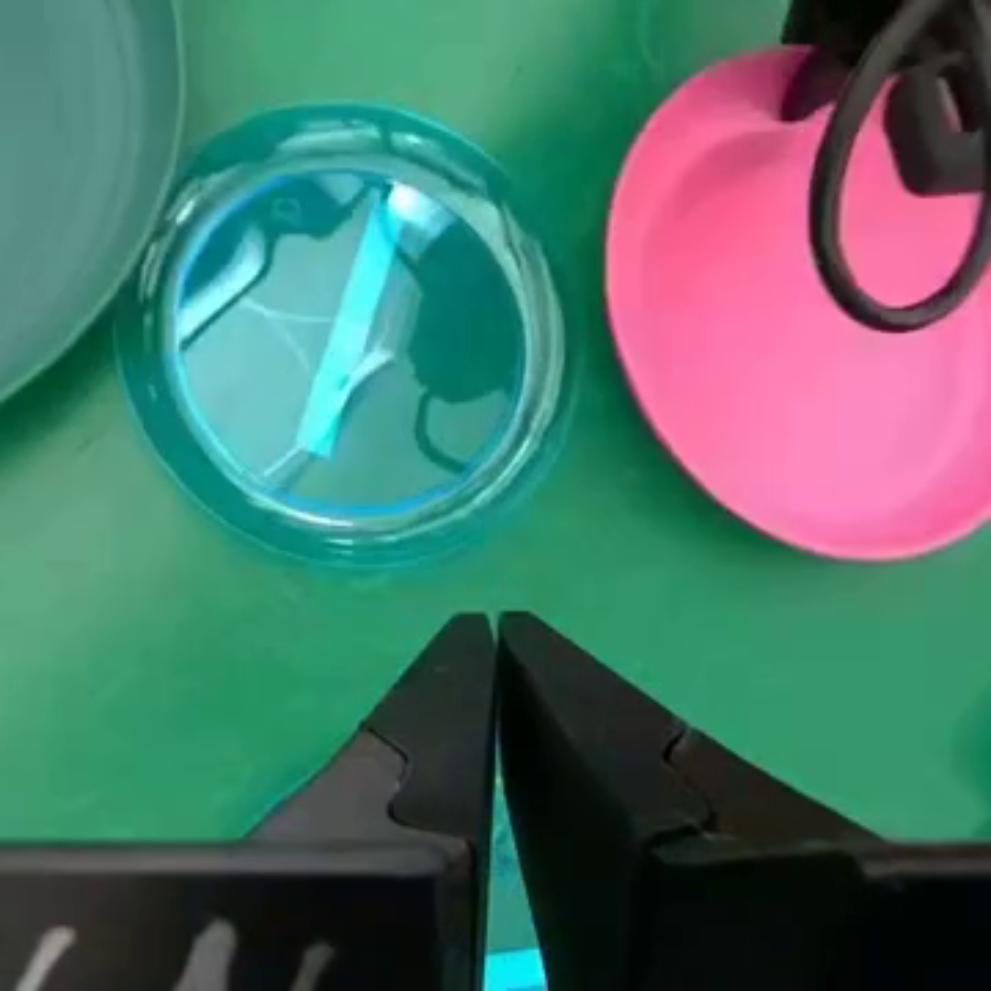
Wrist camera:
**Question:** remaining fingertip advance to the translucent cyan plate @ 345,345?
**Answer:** 8 in.

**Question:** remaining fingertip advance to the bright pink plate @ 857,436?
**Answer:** 9 in.

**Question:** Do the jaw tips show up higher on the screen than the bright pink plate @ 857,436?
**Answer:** No.

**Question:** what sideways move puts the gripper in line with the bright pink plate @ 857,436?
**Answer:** Right by 7 in.

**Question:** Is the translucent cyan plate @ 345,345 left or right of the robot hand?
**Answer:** Left.

